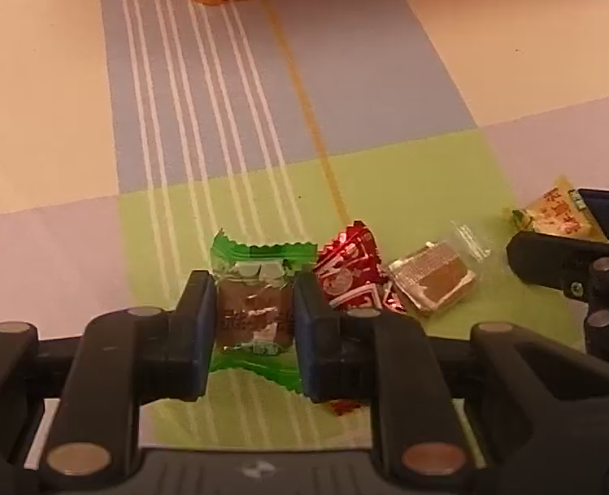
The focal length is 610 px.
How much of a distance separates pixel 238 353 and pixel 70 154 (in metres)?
0.108

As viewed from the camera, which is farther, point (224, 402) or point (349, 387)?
point (224, 402)

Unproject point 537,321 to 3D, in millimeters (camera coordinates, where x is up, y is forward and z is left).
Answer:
(-29, 208, -84)

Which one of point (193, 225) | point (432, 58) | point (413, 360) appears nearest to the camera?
point (413, 360)

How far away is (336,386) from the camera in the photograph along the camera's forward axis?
0.102m

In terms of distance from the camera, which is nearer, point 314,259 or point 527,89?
point 314,259

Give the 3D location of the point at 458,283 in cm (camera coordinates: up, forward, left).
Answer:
(-1.3, 19.7, -5.1)

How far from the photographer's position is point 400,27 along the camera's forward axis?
269 millimetres

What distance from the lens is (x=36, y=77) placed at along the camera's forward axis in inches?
8.80

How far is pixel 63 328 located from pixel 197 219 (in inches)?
2.34

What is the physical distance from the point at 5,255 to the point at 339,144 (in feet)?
0.426

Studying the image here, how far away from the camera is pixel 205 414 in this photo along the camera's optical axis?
176mm

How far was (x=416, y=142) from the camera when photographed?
0.781 ft

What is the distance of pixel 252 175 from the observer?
219mm

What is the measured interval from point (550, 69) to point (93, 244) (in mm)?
224

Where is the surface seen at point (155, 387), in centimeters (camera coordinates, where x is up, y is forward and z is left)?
(-2.4, 9.7, 2.4)

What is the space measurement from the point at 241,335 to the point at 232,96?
0.117m

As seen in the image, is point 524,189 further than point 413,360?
Yes

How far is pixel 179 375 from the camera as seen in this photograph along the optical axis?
0.321 ft

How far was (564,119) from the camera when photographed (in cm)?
25.7

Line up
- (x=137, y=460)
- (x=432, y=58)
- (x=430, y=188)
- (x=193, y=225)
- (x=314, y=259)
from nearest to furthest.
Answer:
1. (x=137, y=460)
2. (x=314, y=259)
3. (x=193, y=225)
4. (x=430, y=188)
5. (x=432, y=58)

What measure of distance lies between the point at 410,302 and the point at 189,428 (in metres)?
0.080

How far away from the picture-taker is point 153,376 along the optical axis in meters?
0.096
